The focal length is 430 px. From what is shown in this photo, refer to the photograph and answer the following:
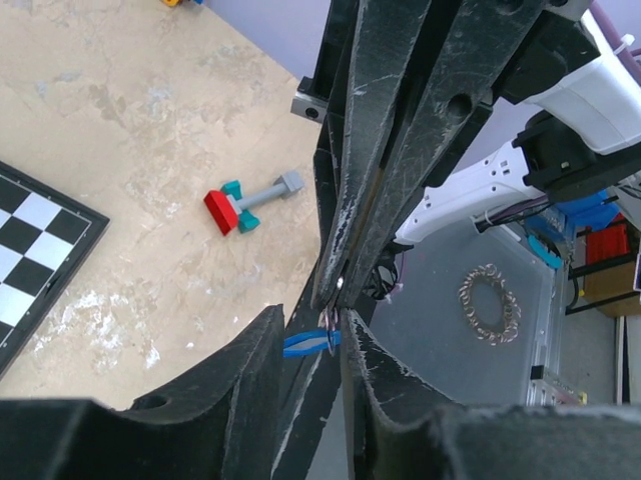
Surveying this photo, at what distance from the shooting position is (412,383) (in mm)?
83

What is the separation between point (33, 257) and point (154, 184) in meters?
0.18

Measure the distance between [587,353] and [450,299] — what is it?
207.0cm

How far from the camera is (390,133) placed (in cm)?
14.4

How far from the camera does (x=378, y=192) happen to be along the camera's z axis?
14.6 cm

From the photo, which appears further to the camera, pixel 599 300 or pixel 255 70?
pixel 599 300

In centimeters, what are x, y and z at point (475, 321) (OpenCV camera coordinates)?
(29.8, 15.7, 81.7)

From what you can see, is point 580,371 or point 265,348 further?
point 580,371

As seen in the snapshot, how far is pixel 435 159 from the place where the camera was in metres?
0.14

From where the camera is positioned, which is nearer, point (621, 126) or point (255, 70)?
point (621, 126)

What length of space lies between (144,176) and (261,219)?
0.18m

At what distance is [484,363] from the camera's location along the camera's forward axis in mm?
795

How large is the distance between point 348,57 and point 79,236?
0.48m

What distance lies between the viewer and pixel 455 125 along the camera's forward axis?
14.1cm

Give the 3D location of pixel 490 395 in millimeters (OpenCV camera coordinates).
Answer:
(313, 287, 776)

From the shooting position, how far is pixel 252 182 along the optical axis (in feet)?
2.27

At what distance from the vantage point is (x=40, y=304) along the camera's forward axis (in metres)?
0.48
